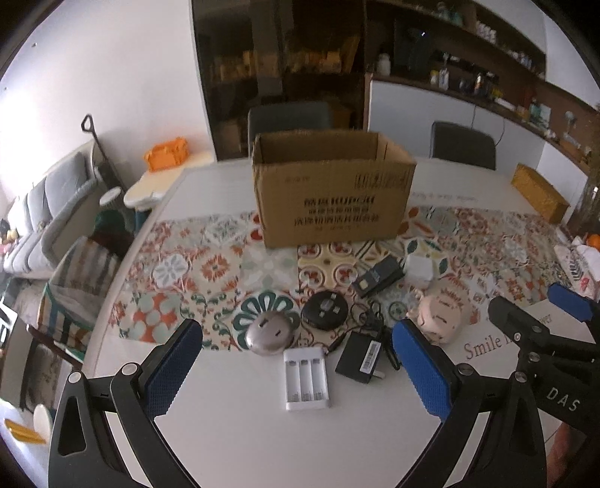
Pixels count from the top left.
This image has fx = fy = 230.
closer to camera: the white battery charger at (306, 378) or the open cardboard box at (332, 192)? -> The white battery charger
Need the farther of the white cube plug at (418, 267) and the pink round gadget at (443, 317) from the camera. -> The white cube plug
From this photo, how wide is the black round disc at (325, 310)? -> 5.5 centimetres
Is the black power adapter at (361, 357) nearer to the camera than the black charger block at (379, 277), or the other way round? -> The black power adapter
